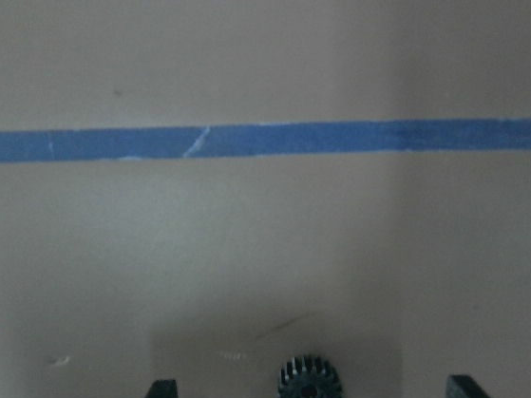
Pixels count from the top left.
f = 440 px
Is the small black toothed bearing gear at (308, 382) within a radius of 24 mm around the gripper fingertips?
Yes.
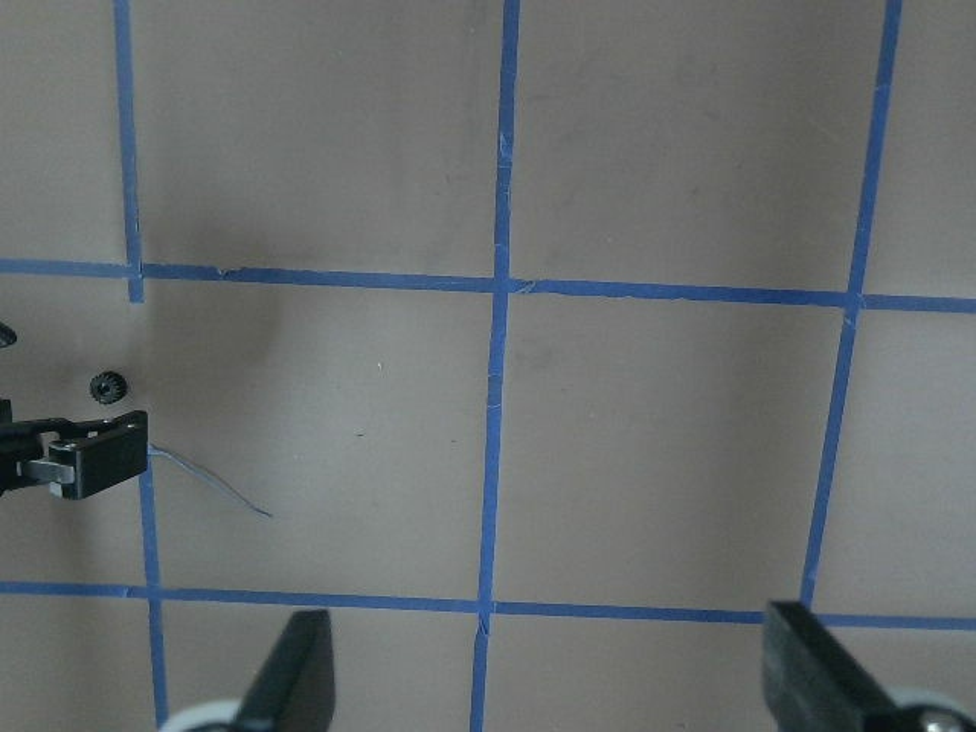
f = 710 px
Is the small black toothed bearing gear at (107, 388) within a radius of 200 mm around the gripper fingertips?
No.
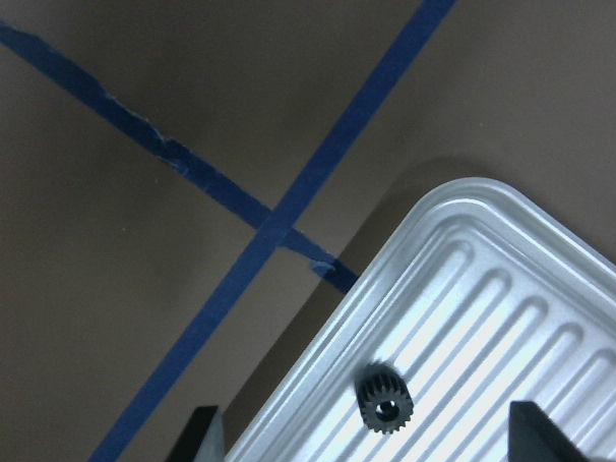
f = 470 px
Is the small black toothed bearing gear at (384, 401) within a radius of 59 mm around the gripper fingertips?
Yes.
